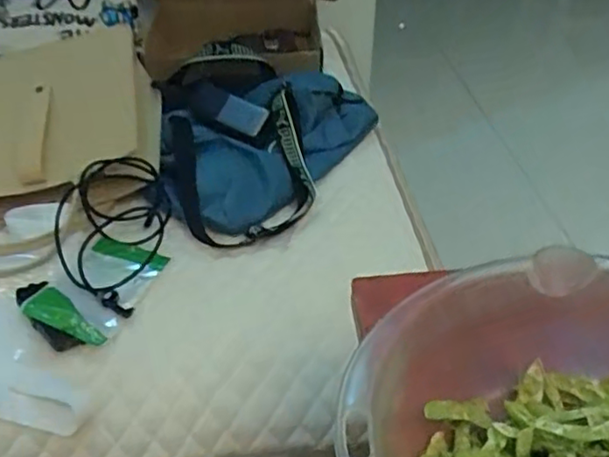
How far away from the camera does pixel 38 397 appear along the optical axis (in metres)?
0.699

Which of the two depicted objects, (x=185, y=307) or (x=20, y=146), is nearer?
(x=185, y=307)

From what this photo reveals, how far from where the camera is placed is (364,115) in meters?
1.024

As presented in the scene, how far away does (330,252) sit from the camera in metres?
0.822

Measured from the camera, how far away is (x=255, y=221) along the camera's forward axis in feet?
2.931

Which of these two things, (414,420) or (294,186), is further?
(294,186)

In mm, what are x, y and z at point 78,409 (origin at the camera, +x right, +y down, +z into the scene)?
(-251, 201, 691)

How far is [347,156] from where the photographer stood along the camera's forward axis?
995 millimetres

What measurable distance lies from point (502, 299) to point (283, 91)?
61.9 cm

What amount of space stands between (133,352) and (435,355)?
429 millimetres

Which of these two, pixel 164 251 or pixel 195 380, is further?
pixel 164 251

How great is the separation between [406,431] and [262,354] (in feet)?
1.244

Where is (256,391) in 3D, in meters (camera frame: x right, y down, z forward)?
(-0.055, 0.186, 0.718)

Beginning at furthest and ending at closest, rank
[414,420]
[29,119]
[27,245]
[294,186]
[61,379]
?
[29,119] > [294,186] > [27,245] > [61,379] > [414,420]

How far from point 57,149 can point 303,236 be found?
1.963 ft

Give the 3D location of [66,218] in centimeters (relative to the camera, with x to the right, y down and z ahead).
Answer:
(-32.3, -1.4, 84.1)

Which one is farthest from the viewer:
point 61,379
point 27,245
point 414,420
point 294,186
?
point 294,186

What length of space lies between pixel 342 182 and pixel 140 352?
1.316ft

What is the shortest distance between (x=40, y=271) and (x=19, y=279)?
0.027 meters

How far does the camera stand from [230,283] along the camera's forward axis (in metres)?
0.804

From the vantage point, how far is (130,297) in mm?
770

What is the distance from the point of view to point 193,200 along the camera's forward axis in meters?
0.893

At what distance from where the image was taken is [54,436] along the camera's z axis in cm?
68.3
